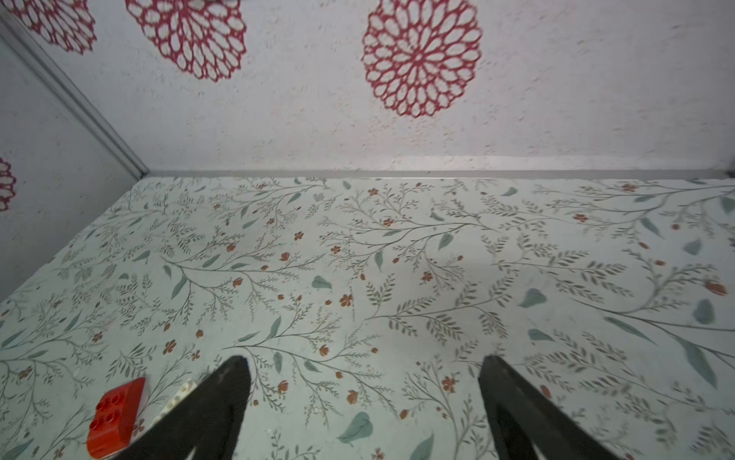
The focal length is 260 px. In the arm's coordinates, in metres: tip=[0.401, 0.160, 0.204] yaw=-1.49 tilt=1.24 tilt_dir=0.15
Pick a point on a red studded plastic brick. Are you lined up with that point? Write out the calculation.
Red studded plastic brick: pixel (111, 427)
Spot straight below the gripper: (406, 443)
Offset right in the image ≈ -0.305 m
Offset up in the image ≈ 0.013 m
Image right, in the arm's axes = (cos(yaw), sin(yaw)) = (cos(-1.49), sin(-1.49)) = (0.081, -0.997)
Image up, in the arm's axes = (-sin(yaw), cos(yaw)) = (0.997, 0.081)
Move = offset right · image right + offset up · image up = -0.305 · (0.081, -0.997) + 0.013 · (0.997, 0.081) = (-0.012, 0.305) m
Target = tip + move = (0.401, 0.160) + (-0.012, 0.305) = (0.389, 0.465) m
Distance to move = √((-0.012)² + 0.305²) = 0.305 m
Lined up (within 0.02 m)? 0.305 ≥ 0.02, so no
